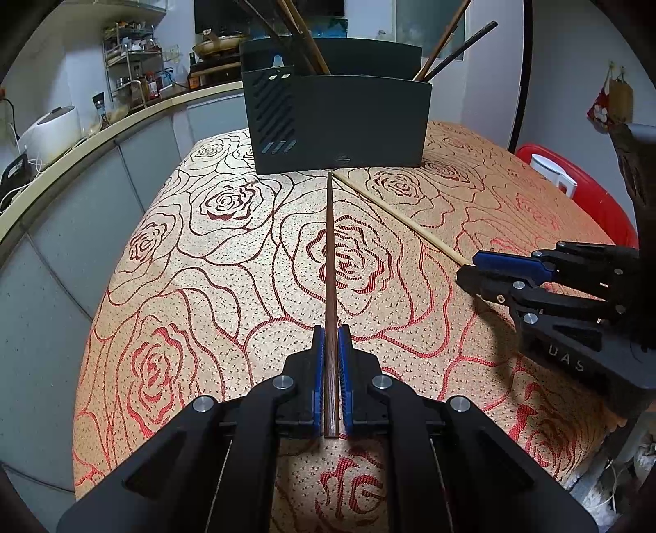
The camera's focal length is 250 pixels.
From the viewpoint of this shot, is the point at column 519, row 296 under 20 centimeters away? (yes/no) Yes
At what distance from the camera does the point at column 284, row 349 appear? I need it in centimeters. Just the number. 12.8
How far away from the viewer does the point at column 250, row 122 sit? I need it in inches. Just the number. 9.2
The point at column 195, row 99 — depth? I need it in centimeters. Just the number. 79.2
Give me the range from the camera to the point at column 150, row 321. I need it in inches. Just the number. 5.4
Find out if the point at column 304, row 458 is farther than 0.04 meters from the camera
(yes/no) Yes
